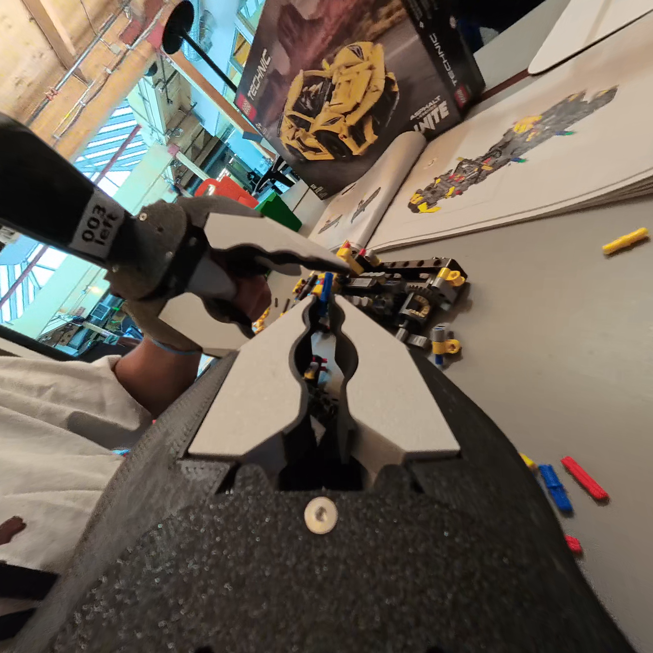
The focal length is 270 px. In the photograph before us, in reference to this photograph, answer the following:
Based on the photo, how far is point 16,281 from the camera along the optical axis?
15.330 feet

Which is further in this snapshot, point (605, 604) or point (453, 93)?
point (453, 93)

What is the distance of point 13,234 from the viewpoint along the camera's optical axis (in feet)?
11.697

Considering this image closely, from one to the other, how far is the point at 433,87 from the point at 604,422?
400 millimetres

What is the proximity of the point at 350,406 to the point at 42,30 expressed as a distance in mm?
5447

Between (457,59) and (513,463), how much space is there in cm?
45.7

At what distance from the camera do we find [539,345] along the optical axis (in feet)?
0.476

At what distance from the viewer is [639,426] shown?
0.342 feet

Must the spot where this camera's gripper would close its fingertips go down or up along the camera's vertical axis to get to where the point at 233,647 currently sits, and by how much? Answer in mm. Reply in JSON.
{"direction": "down", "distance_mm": 58}

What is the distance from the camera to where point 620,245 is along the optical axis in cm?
13.8

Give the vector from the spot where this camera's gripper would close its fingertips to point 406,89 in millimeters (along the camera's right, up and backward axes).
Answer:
(104, 290, -200)

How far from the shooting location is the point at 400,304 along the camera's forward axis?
0.722 ft

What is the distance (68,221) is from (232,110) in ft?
19.226

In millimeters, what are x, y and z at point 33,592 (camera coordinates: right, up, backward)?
(-196, -178, -183)

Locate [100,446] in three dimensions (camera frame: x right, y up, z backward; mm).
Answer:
(-279, -147, -338)

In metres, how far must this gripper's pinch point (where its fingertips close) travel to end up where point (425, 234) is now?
0.171

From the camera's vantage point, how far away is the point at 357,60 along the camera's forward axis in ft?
1.168

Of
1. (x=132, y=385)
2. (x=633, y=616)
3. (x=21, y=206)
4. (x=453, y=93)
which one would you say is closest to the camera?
(x=633, y=616)

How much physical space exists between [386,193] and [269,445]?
369 millimetres

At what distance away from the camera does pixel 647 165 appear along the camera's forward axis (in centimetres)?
14.8

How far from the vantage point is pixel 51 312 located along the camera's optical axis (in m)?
4.980

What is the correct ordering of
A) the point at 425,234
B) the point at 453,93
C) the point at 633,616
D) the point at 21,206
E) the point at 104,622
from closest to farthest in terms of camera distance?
1. the point at 104,622
2. the point at 633,616
3. the point at 21,206
4. the point at 425,234
5. the point at 453,93

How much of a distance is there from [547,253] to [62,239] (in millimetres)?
286

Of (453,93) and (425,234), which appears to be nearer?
(425,234)

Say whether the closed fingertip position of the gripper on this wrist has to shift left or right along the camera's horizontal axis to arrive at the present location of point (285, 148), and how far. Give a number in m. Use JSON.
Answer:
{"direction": "left", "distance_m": 0.085}

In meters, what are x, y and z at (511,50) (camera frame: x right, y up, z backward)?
(0.239, 0.356, -0.354)

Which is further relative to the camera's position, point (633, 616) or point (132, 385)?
point (132, 385)
